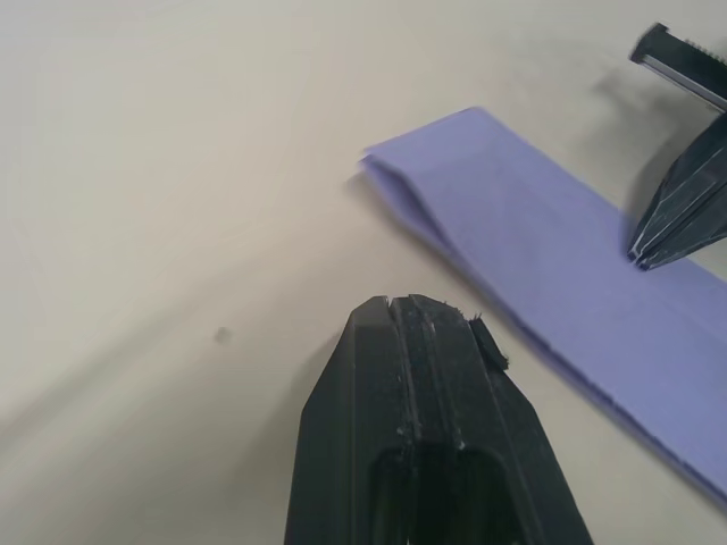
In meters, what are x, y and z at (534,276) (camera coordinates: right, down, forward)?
(0.045, 0.001, 0.119)

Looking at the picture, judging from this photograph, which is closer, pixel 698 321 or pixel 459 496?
pixel 459 496

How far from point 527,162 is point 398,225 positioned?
0.185ft

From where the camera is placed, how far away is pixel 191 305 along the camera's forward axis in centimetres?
10.0

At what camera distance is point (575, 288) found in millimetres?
120

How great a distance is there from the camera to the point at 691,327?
0.121m

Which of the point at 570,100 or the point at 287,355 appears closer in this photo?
the point at 287,355

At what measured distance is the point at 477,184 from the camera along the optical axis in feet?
0.439

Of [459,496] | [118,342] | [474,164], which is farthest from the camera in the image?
[474,164]

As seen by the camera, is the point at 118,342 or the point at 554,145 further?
the point at 554,145

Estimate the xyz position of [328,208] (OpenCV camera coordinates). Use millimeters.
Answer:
(-10, -17, 121)

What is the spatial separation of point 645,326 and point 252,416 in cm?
10.3

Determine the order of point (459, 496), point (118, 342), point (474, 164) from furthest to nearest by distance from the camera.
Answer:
point (474, 164), point (118, 342), point (459, 496)

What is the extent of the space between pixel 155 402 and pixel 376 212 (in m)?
0.070

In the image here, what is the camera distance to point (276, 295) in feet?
0.342

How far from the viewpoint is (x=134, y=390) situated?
8.9 cm

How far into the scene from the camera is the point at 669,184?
0.131 m

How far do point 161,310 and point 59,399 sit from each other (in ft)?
0.083

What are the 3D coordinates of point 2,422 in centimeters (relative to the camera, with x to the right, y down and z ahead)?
(-6.8, 2.8, 8.3)

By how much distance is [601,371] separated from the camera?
0.106 metres

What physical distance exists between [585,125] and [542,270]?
82mm

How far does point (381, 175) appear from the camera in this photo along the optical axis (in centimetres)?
13.0

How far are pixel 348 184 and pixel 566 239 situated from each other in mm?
65
